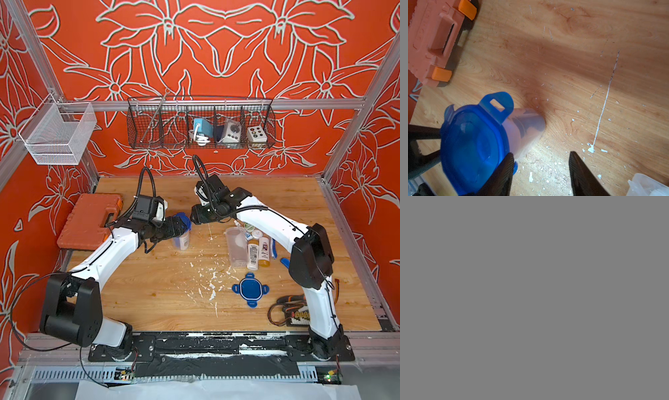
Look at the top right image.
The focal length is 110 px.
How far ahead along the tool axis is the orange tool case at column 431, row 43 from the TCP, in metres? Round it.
0.26 metres
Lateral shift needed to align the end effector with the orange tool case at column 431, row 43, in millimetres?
302 millimetres left
